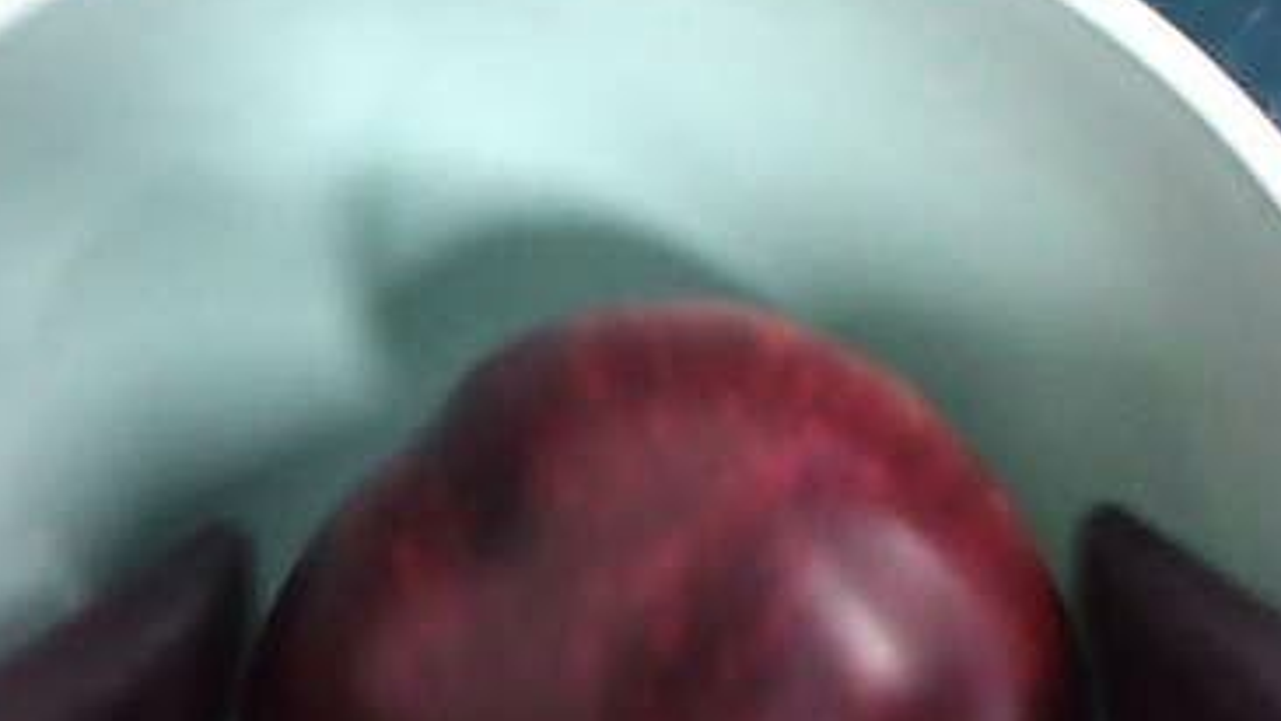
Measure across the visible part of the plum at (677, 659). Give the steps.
True size ≈ 5.4 cm
Opposite edges: (257, 659), (1072, 659)
Apparent size = 1072 - 257 = 815 px
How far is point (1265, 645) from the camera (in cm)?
9.7
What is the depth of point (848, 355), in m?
0.112
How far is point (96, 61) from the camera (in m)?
0.122
